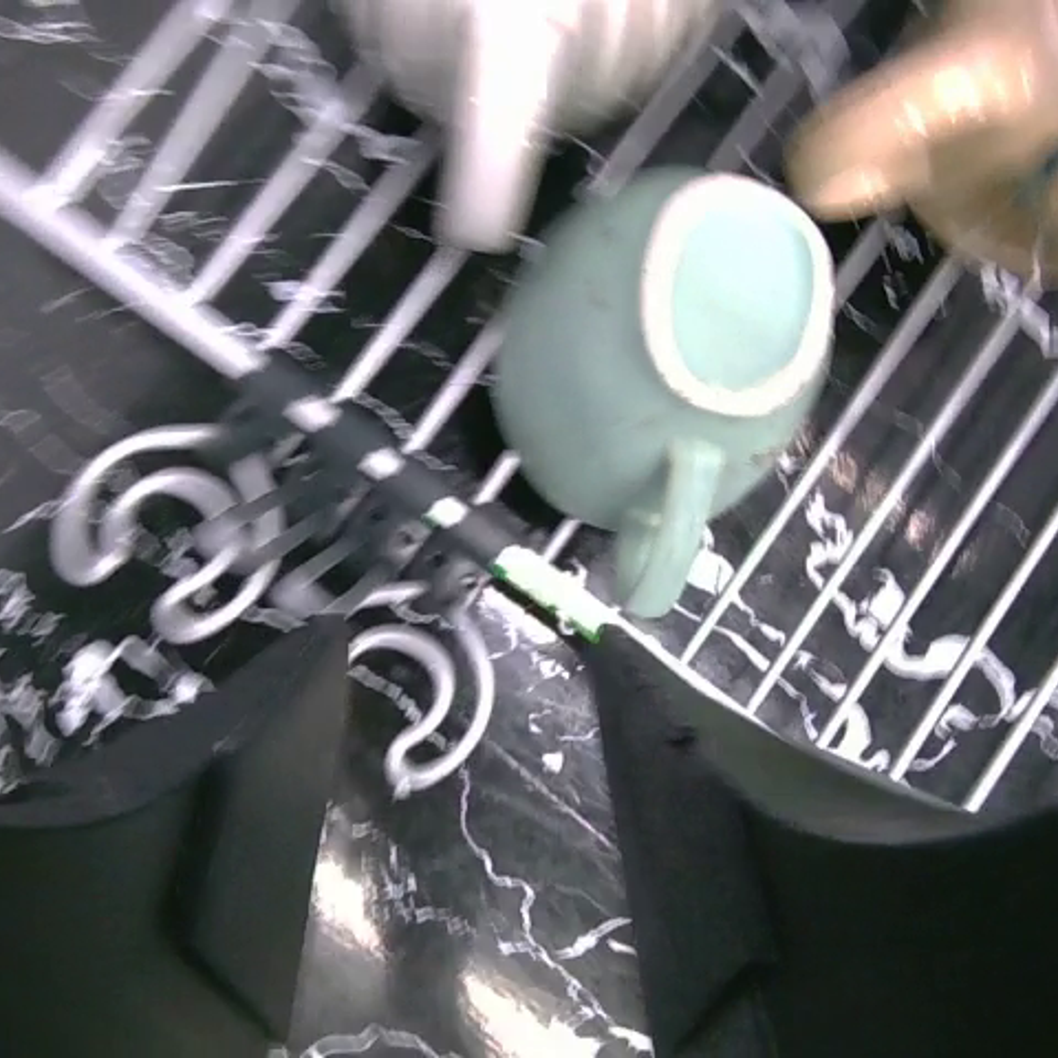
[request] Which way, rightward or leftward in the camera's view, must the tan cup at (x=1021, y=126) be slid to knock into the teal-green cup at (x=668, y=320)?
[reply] leftward
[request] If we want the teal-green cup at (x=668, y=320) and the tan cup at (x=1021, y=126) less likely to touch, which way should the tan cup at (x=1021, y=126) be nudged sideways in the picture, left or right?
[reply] right
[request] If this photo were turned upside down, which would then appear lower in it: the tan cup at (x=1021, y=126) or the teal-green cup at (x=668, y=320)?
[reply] the tan cup
